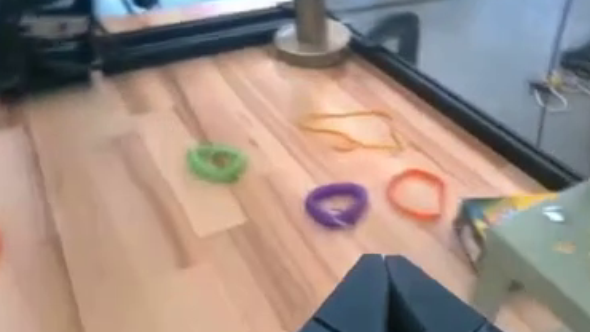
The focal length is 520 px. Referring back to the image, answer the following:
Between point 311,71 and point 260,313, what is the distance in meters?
0.363

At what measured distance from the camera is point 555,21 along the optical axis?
3073 millimetres

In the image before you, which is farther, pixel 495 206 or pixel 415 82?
pixel 415 82

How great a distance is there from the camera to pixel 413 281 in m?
0.087

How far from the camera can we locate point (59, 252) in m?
0.395

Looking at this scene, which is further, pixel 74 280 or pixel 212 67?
pixel 212 67

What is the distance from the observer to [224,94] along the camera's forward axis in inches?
23.13

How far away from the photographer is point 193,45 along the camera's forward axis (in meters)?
0.660

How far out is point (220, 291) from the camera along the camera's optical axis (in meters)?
0.361

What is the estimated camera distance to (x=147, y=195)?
0.447m

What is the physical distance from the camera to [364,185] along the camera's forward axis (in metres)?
0.455

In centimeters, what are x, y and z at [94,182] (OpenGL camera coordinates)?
(-17.1, -1.5, -46.2)

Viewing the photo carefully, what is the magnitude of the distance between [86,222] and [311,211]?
178 mm

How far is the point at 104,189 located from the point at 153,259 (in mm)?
101

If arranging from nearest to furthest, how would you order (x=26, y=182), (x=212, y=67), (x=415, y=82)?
(x=26, y=182) → (x=415, y=82) → (x=212, y=67)

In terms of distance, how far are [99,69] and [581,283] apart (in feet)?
1.896

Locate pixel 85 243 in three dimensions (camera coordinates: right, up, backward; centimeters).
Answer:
(-15.7, -5.9, -40.2)

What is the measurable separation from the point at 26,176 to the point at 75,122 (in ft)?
0.300

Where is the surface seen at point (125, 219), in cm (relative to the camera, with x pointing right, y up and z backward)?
(-13.4, -4.3, -42.3)

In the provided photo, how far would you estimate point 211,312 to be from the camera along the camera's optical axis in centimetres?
34.8

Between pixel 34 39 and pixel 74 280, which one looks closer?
pixel 74 280

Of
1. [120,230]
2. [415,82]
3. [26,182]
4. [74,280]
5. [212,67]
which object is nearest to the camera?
[74,280]

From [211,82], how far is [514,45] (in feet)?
8.492
